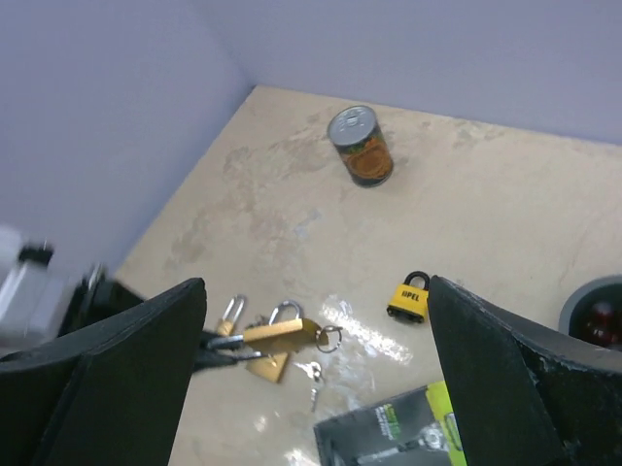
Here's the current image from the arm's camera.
The Euclidean distance from the yellow padlock at <409, 303> to the can at <355, 135> measures 24.3 centimetres.
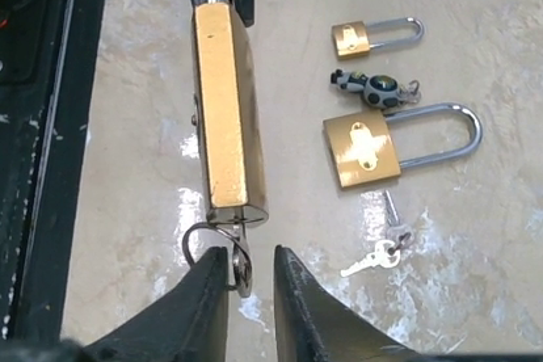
The Euclidean distance from the small padlock at <362, 147> to the key at <388, 259> measures 8.4 centimetres.
